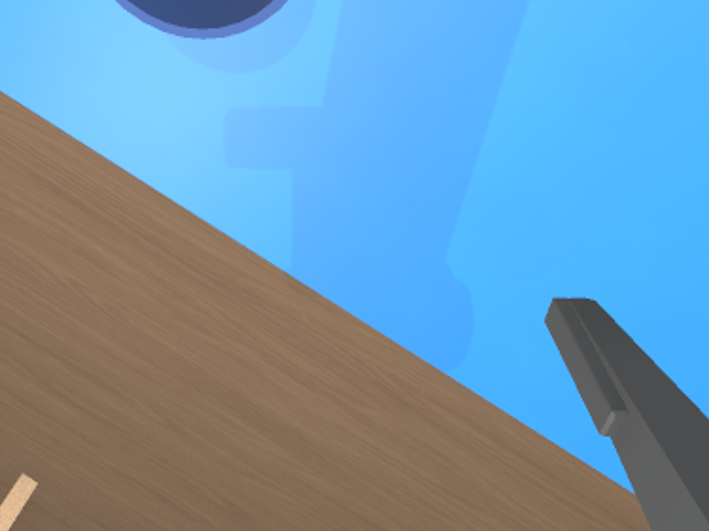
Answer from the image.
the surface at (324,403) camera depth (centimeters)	174.1
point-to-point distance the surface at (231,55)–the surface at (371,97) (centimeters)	6.8
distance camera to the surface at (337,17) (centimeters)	29.5
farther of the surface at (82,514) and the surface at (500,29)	surface at (82,514)
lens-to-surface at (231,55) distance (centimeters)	31.2
